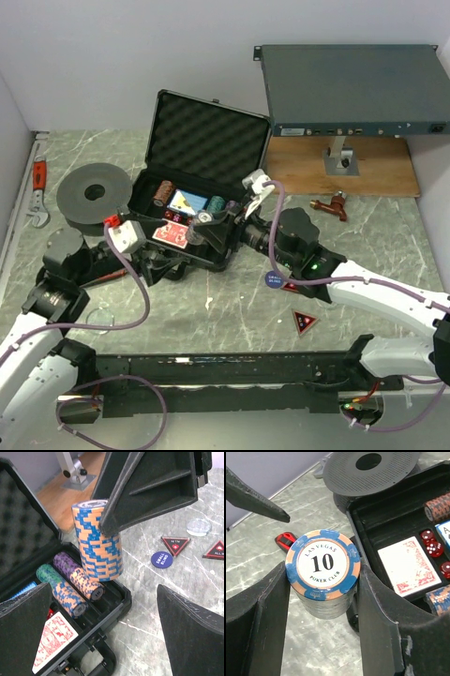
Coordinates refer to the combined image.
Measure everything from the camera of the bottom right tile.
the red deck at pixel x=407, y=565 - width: 0.065 metres
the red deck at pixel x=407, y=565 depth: 0.380 metres
